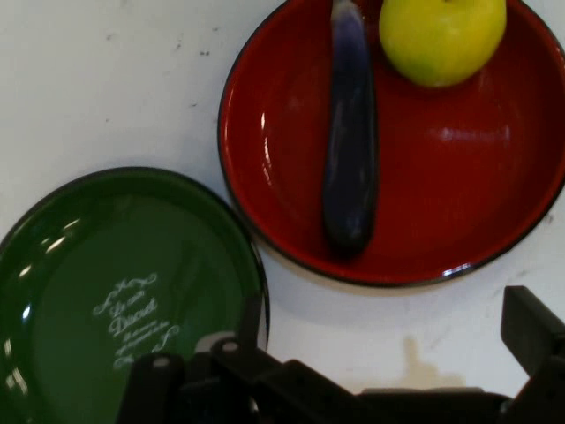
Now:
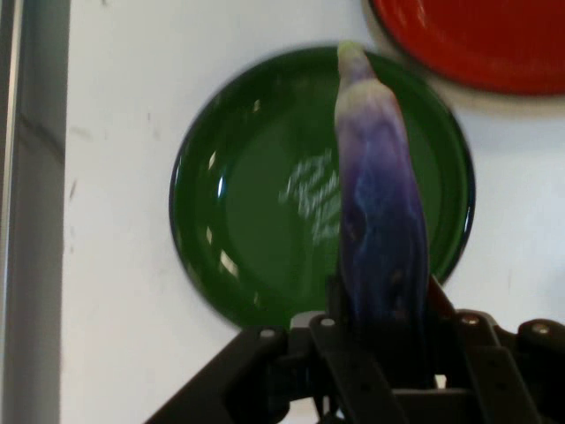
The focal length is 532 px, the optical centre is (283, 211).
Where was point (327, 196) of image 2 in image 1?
[139, 323]
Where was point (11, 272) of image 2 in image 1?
out of view
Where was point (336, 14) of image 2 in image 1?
[193, 145]
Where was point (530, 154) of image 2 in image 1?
[329, 323]
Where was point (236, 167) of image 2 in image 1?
[58, 271]
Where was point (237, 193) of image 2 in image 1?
[53, 298]
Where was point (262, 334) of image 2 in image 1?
on the gripper
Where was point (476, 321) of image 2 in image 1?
on the gripper
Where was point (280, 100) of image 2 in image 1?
[118, 214]
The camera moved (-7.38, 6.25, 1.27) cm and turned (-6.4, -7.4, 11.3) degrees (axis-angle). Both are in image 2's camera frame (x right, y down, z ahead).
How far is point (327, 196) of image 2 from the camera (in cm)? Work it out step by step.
In image 1: (139, 323)
Lens distortion: small
With the camera's turn undone = (139, 323) rotated by (6.4, 7.4, -11.3) degrees = (230, 279)
Parallax in x = 230 - 327 = -97 px
Pixels from centre = 230 - 283 = -53 px
Depth = (focal length × move right - pixels from centre × move ahead) / parallax = (532 × (-7.38) - (-53) × 1.27) / (-97) = (-3926.16 - (-67.31)) / (-97) = -3858.85 / (-97) = 39.8 cm
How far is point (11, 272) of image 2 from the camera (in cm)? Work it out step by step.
In image 1: out of view, so can't triangulate
Estimated depth ≈ 49.8 cm
